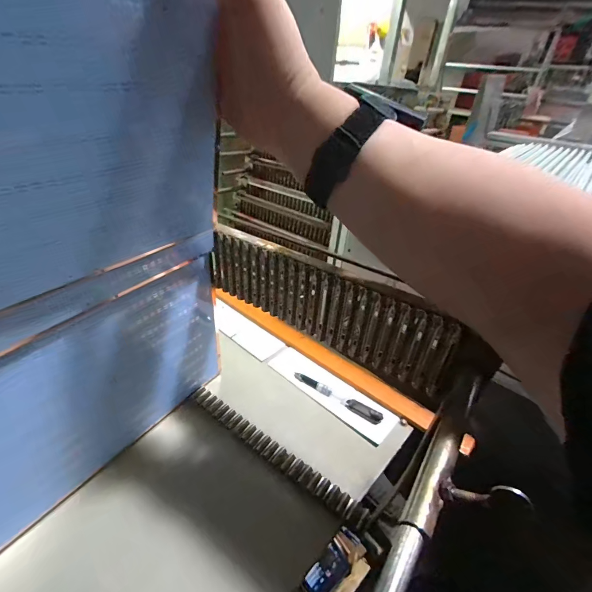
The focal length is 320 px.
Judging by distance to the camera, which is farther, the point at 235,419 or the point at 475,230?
the point at 235,419

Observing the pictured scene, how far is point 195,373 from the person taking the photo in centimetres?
45.1

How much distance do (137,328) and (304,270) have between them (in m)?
0.22

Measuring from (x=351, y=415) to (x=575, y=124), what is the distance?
114.3 cm

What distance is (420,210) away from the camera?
20.6 cm

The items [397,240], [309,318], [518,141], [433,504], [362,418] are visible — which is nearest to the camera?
[433,504]

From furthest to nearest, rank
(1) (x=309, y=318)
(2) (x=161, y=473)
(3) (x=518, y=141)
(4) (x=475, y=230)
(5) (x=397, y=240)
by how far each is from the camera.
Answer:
(3) (x=518, y=141)
(2) (x=161, y=473)
(1) (x=309, y=318)
(5) (x=397, y=240)
(4) (x=475, y=230)

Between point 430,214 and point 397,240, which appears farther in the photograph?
point 397,240

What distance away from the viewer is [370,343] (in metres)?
0.31

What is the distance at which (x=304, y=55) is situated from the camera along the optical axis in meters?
0.23

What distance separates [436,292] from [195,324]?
29.7cm

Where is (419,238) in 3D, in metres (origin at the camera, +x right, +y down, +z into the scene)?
(0.081, -0.037, 0.217)

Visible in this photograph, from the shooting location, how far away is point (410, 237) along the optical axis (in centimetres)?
22.2

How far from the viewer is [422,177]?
197 millimetres

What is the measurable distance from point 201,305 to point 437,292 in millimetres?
285

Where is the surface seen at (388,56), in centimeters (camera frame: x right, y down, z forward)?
(33.2, -86.5, 121.3)

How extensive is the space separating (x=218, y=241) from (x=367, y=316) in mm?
189

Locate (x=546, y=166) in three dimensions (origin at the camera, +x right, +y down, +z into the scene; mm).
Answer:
(691, -358, 945)

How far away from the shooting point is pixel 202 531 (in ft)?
1.14

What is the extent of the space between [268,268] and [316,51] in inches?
76.48

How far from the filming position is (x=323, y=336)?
0.34 m

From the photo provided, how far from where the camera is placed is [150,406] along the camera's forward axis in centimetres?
42.0

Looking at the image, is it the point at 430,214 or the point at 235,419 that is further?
the point at 235,419
